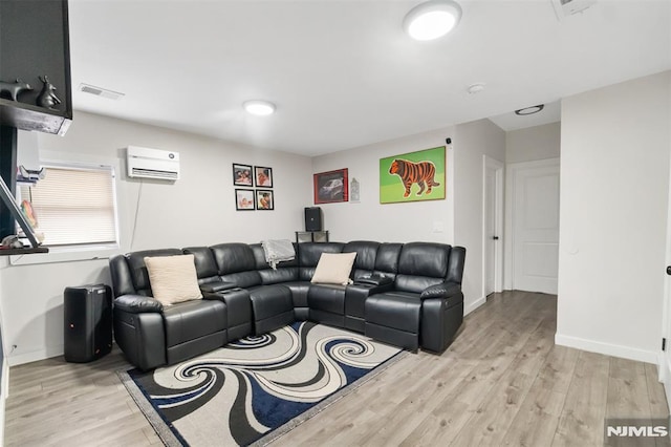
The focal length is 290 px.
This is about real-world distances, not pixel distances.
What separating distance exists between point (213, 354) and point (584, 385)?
3.09 m

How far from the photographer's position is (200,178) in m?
3.81

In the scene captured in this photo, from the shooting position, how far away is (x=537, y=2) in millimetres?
1545

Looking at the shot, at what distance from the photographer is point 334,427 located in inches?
69.6

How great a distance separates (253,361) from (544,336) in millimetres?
2974

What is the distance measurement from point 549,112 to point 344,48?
11.1 ft

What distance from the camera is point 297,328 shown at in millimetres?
3398

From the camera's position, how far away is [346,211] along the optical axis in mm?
4746

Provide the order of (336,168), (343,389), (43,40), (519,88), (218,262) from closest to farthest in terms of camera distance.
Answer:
(43,40)
(343,389)
(519,88)
(218,262)
(336,168)

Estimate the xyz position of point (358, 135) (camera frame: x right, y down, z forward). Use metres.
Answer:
(0.31, -1.21, 3.98)

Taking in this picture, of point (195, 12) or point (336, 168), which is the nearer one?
point (195, 12)

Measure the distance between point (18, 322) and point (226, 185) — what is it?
245 centimetres

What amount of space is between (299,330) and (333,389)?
128 cm

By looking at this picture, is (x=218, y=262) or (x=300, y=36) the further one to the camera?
(x=218, y=262)

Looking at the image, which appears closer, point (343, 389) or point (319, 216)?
point (343, 389)

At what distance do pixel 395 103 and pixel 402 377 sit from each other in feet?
8.21

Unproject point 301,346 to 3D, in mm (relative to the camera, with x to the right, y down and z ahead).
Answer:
(-344, 1245, 2912)

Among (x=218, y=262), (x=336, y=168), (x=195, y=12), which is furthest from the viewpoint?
(x=336, y=168)

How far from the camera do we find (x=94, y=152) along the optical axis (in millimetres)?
3002

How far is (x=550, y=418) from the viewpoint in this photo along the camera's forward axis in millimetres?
1815

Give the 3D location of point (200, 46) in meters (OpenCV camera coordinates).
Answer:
(-0.88, -1.16, 1.89)

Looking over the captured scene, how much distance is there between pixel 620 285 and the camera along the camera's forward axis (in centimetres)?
254

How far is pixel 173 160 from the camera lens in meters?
3.47
